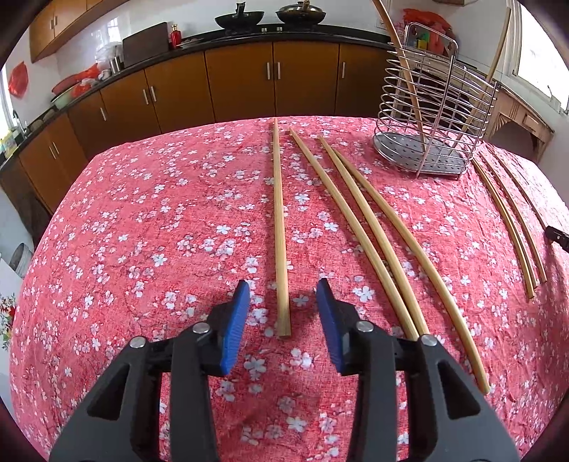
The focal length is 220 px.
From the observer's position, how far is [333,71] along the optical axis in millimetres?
995

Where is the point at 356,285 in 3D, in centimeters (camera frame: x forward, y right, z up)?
(12.8, 4.5, -3.4)

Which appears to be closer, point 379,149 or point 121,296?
point 121,296

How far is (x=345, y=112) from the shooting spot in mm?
1223

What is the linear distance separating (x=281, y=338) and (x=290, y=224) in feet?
0.265

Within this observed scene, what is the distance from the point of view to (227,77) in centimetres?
97.2

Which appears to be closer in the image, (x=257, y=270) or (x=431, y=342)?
(x=431, y=342)

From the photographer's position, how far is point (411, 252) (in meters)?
0.141

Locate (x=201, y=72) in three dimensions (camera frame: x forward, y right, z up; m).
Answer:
(0.917, -0.459, 0.877)

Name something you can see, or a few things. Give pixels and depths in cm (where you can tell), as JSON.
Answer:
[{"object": "red floral cloth", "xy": [142, 231], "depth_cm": 15.8}, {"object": "wire utensil rack", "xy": [427, 142]}]

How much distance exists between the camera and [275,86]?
3.469 ft

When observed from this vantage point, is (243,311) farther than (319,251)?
No

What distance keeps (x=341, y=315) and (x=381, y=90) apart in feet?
4.894

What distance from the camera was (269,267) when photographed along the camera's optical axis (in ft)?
0.452

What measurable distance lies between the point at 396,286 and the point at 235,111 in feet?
4.350

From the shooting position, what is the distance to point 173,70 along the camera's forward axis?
2.833ft

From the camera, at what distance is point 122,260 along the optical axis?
13.9 cm

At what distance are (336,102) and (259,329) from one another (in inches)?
54.85
